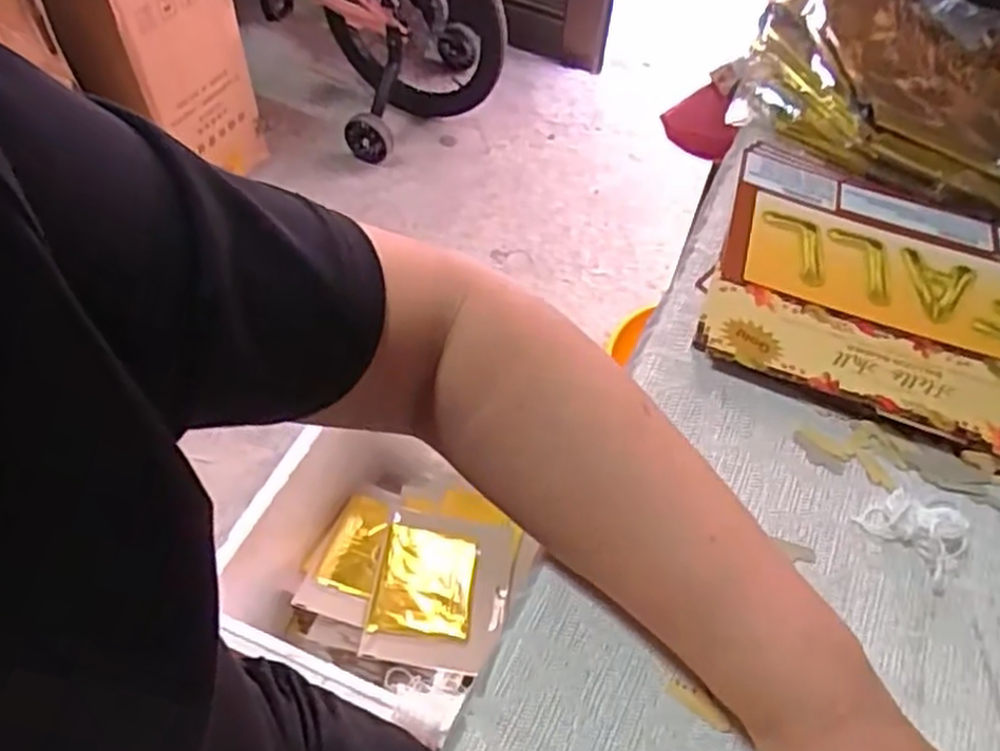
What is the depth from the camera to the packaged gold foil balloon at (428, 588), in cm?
95.1
